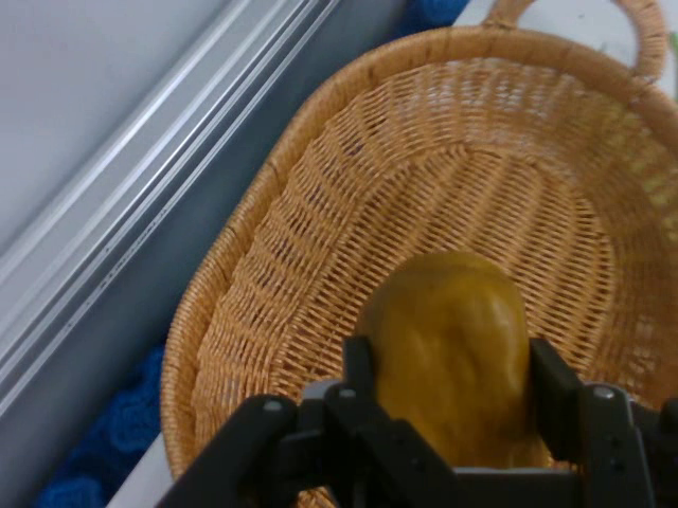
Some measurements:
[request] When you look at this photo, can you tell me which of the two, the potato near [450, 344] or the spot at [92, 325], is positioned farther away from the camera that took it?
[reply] the spot at [92, 325]
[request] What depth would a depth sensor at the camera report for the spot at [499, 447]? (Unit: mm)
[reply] 157mm
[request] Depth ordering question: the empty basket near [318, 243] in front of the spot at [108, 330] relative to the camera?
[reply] yes
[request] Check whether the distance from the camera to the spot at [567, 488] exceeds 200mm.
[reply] no
